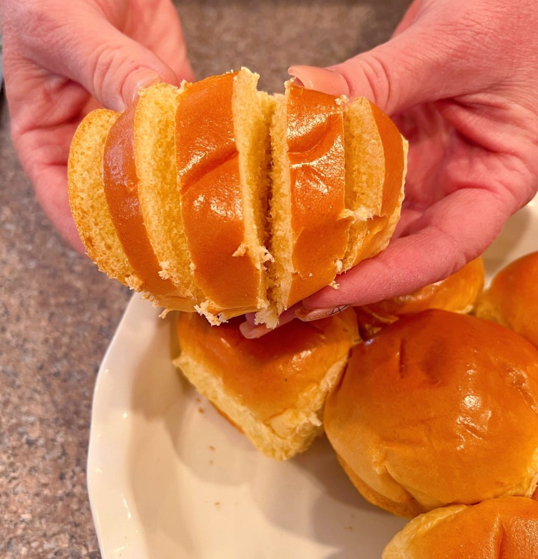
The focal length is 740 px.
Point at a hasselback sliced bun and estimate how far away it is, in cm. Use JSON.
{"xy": [235, 194], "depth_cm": 22.3}
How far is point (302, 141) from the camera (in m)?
0.229
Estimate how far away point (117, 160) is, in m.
0.229
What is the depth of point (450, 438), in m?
0.266
